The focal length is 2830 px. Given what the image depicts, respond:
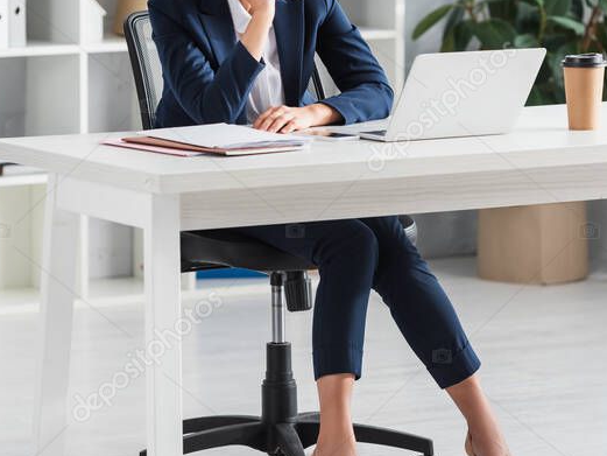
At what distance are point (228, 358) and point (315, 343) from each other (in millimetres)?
2125

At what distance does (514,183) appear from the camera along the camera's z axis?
4.60 metres

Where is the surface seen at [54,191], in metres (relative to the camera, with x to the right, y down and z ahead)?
(-0.41, -0.06, 4.65)

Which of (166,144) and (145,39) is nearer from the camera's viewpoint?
(166,144)

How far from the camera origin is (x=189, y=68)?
504cm

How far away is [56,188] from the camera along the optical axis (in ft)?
15.2

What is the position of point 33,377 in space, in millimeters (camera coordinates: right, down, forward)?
(-629, 347, 6625)

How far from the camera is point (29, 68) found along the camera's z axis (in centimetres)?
814

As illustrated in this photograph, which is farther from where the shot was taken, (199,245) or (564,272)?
(564,272)

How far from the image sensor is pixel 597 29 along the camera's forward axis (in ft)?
27.3

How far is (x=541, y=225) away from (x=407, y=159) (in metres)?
4.05

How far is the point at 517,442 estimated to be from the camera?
5.70 metres

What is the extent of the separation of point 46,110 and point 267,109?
2.91 metres

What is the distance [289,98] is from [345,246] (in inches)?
22.0

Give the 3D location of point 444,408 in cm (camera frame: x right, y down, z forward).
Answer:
(30, 39, 612)

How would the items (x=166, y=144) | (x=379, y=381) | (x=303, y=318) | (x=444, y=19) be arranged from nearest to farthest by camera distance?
(x=166, y=144) < (x=379, y=381) < (x=303, y=318) < (x=444, y=19)

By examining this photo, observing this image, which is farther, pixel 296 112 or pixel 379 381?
pixel 379 381

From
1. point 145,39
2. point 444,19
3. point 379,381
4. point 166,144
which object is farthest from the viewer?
point 444,19

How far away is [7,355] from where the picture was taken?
695 cm

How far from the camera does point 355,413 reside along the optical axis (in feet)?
19.9

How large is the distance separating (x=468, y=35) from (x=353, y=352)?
12.1 ft

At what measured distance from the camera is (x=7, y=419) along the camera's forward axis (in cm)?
603

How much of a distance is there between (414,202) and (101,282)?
154 inches
